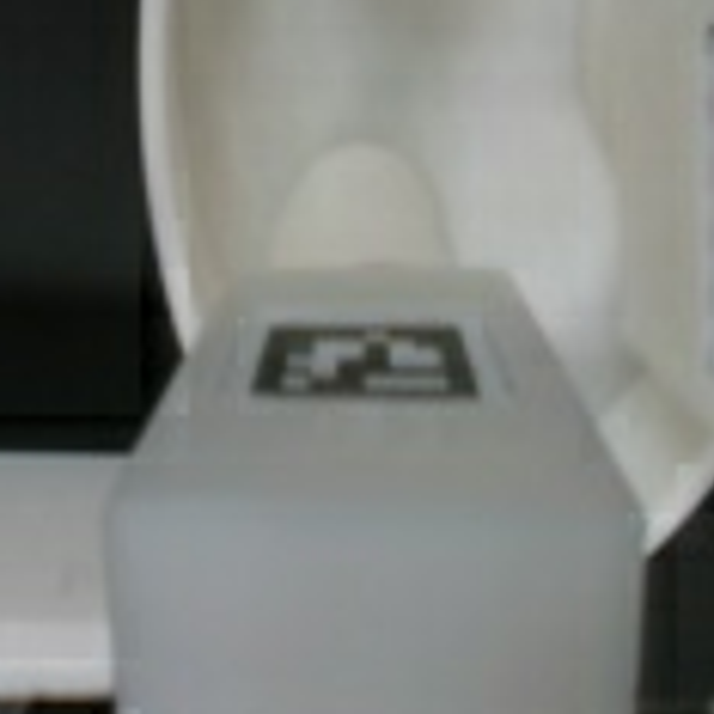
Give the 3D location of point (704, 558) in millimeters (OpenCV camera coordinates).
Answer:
(68, 22, 195)

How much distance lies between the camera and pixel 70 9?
0.515 ft

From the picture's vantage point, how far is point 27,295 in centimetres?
16.8

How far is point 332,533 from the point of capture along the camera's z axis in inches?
2.57

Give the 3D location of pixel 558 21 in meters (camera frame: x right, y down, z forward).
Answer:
(0.032, -0.030, 0.152)

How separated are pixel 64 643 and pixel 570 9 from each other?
97 mm

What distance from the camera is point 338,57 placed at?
6.01 inches

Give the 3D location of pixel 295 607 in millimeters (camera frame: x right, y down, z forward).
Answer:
(-4, 10, 66)

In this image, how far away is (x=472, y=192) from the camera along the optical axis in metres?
0.158

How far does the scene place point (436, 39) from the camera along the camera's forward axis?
0.155 meters

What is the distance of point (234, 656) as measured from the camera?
66 mm

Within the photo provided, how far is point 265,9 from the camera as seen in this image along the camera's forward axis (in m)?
0.147

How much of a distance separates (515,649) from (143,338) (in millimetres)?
117

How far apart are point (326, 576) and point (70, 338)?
0.117 metres

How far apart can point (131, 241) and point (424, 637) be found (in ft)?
0.369

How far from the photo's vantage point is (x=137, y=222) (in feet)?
0.548

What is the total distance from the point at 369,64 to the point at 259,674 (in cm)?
9.6

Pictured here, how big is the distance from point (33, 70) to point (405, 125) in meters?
0.063

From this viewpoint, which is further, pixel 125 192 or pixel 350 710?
pixel 125 192
